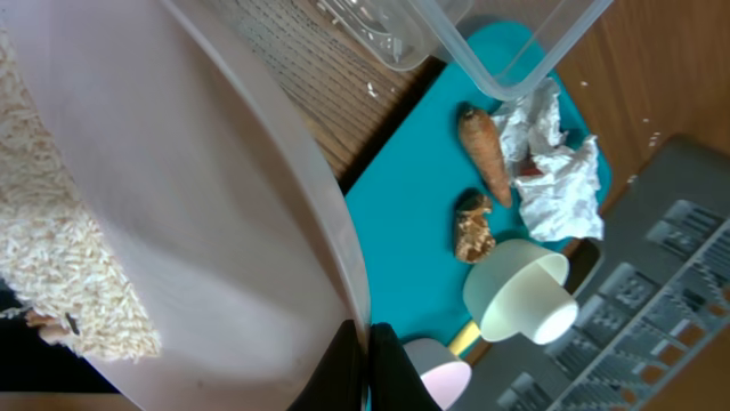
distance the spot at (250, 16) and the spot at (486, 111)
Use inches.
About 7.3 in apart.
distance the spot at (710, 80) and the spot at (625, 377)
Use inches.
About 20.6 in apart.
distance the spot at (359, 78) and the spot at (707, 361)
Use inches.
About 42.8 in apart.
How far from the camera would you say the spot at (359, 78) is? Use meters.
About 0.233 m from the camera.
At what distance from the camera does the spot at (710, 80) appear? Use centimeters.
About 42.7 cm.
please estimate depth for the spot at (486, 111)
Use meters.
0.291 m, roughly.
